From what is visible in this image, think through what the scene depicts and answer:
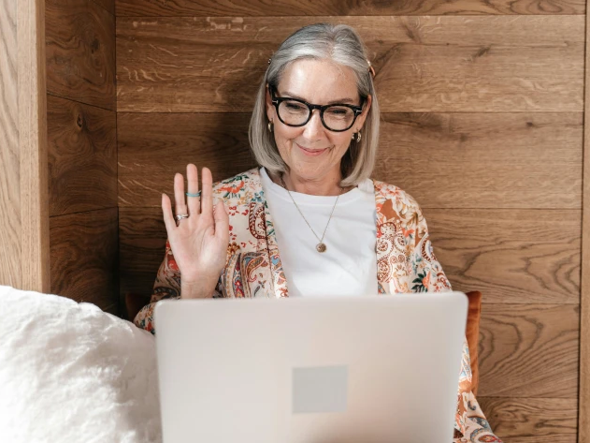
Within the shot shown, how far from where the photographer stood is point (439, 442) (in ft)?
2.62

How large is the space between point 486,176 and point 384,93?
37 cm

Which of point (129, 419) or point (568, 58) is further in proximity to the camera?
point (568, 58)

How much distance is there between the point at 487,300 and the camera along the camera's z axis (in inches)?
65.2

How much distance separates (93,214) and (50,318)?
49cm

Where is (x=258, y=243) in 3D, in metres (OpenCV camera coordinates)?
(-0.09, 0.06, 1.44)

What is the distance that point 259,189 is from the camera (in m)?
1.50

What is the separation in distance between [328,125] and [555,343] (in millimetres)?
928

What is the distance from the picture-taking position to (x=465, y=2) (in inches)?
62.8

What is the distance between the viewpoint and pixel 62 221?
129 cm

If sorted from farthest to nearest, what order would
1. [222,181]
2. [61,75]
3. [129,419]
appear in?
[222,181] > [61,75] > [129,419]

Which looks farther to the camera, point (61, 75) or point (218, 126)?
point (218, 126)

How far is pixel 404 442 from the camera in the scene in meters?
0.79

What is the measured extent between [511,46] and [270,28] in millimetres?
676

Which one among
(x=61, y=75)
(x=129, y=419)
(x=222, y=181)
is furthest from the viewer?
(x=222, y=181)

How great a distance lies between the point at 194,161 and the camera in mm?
1673

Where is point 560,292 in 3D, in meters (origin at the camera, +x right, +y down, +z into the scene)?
(0.76, 0.20, 1.65)

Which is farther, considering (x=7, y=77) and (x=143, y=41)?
(x=143, y=41)

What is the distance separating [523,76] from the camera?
1.61 metres

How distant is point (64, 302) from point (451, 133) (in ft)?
3.57

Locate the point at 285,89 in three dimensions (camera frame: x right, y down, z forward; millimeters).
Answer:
(-22, -316, 1396)

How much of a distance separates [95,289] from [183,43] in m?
0.71

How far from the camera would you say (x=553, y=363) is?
167cm
